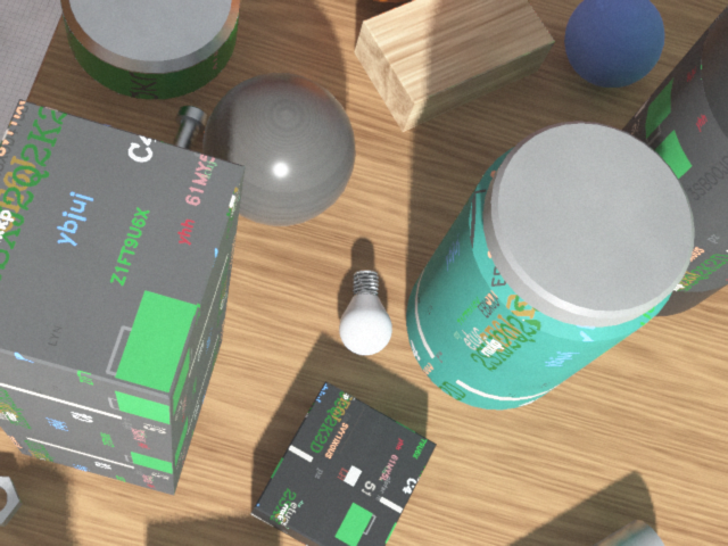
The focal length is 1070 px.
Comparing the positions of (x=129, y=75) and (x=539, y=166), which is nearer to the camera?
(x=539, y=166)

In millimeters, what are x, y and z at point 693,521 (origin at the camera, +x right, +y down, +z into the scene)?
(155, 117, 504)

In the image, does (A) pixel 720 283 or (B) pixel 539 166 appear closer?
(B) pixel 539 166

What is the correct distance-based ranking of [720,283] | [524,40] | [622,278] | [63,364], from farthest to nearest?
[524,40] → [720,283] → [622,278] → [63,364]

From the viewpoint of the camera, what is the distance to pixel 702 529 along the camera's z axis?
0.503m

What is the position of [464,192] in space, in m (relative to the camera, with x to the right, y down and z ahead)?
(0.051, -0.041, 0.541)

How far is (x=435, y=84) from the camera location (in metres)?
0.523

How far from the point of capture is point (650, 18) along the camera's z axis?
535mm

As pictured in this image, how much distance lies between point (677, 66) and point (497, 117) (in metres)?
0.138

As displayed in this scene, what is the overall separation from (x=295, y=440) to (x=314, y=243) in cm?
10.4

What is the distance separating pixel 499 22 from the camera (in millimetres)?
541

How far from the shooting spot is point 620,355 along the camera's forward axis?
526mm

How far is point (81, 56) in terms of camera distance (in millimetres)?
513

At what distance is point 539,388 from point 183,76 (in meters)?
0.223

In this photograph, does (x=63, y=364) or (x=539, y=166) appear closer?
(x=63, y=364)

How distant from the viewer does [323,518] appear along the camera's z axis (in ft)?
1.486

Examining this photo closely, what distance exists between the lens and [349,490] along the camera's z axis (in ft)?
1.505

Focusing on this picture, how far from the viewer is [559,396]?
51.3cm

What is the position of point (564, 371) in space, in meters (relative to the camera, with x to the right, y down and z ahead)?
(0.082, 0.040, 0.435)

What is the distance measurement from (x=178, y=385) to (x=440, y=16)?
298mm

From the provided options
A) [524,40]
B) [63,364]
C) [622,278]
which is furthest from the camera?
[524,40]

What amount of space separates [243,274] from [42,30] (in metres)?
1.172

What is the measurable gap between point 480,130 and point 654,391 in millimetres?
159
